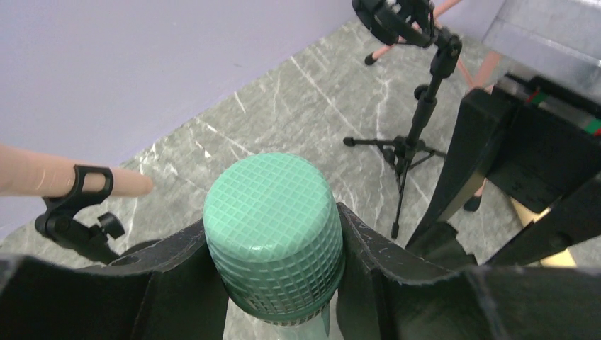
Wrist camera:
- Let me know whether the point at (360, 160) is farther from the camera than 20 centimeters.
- yep
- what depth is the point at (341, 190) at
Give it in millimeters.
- 469 millimeters
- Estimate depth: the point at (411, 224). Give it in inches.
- 17.1 inches
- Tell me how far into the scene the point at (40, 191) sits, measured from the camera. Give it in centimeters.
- 23.3 centimeters
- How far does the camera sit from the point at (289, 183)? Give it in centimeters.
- 9.1 centimeters
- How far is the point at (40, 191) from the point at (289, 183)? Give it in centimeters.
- 24.3 centimeters
